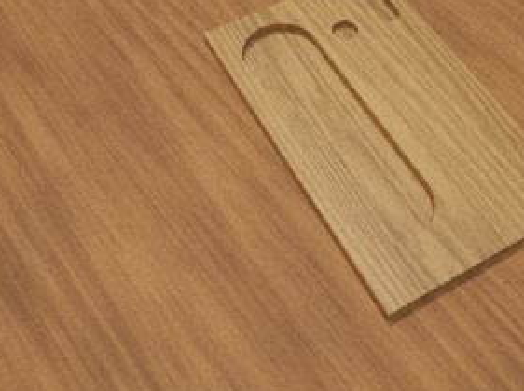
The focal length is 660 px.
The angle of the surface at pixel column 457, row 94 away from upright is 90 degrees.
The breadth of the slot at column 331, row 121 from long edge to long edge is 4.4 centimeters.
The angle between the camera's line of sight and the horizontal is 62 degrees.
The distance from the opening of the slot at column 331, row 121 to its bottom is 0.7 centimeters.
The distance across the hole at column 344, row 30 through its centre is 1.5 centimeters.
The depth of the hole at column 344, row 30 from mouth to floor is 0.5 centimeters.
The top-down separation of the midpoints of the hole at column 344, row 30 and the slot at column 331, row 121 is 6.4 centimeters.
